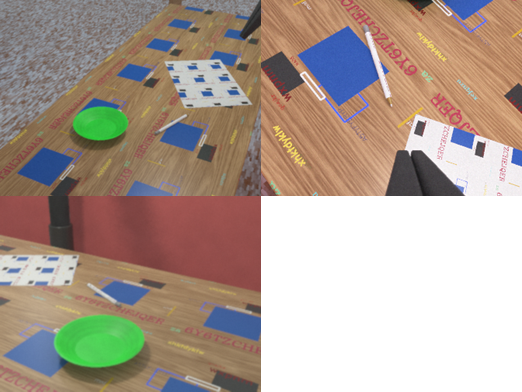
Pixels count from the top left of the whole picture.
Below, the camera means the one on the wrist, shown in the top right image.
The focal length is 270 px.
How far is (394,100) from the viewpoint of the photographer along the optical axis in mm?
383

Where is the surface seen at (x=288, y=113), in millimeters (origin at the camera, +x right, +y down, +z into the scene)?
(-135, 21, 357)

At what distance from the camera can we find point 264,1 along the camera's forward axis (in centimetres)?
42.4

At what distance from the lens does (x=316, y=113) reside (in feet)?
1.186

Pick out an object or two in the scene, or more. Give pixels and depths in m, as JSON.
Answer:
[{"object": "pen", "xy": [377, 64], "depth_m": 0.393}]

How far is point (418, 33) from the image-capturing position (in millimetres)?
435

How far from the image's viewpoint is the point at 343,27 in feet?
1.384

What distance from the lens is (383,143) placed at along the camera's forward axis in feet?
1.167

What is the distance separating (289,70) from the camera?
0.382 meters

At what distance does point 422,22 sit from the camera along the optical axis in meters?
0.444
